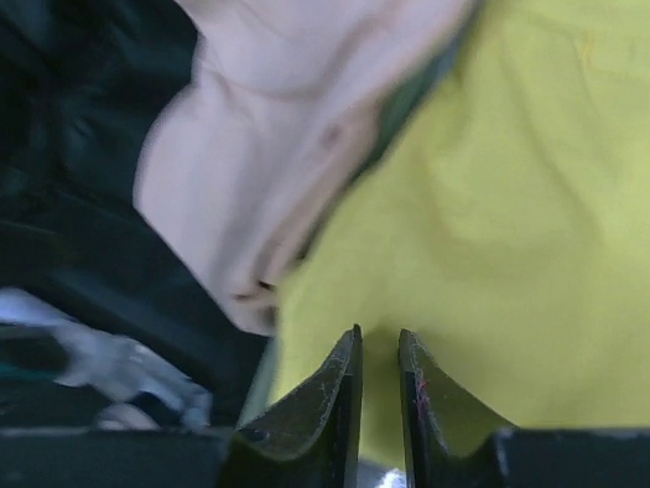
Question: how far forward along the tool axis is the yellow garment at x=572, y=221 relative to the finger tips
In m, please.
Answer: 0.042

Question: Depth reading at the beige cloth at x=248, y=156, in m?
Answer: 0.311

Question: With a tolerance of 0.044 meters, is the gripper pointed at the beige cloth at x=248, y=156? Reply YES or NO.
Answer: NO

